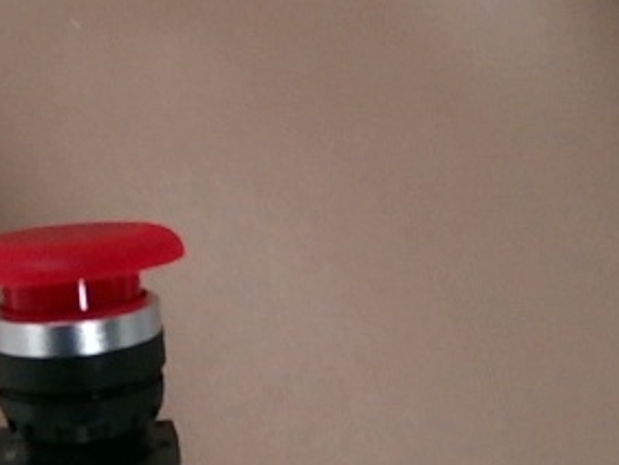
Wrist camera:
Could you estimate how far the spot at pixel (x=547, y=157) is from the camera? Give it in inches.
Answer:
17.0 inches
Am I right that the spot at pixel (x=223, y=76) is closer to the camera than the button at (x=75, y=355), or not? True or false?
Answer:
false
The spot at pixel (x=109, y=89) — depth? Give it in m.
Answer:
0.384 meters
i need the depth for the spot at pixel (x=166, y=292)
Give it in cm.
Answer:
39.0 centimeters
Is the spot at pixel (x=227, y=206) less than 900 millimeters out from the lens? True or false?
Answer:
true
